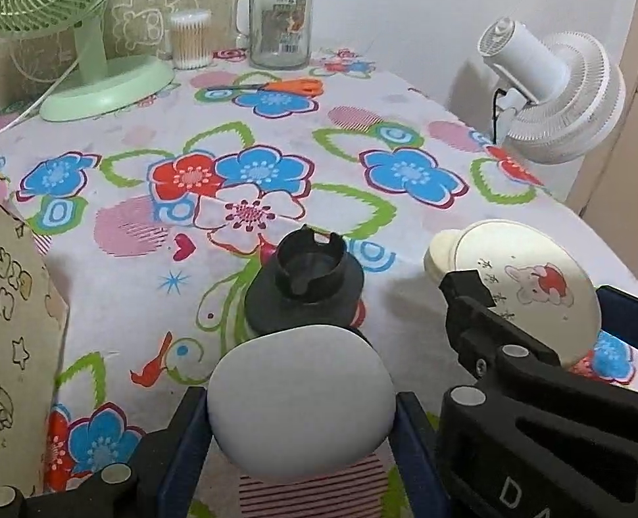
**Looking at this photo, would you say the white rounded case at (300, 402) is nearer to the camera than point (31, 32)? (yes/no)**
yes

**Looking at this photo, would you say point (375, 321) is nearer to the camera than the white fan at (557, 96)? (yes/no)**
yes

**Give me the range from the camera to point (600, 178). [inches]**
40.0 in

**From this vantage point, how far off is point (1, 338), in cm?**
11.2 cm

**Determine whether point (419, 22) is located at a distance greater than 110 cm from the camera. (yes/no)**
no

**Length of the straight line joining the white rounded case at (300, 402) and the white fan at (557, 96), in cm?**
72.3 cm

